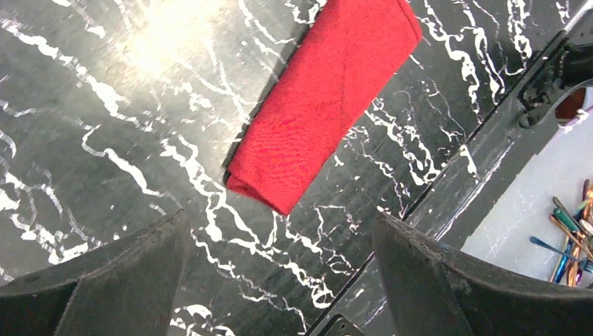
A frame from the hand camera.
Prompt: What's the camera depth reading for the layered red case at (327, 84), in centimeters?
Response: ~33.4 cm

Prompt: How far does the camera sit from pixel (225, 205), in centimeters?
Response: ~34.9 cm

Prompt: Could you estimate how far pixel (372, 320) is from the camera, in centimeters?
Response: ~46.9 cm

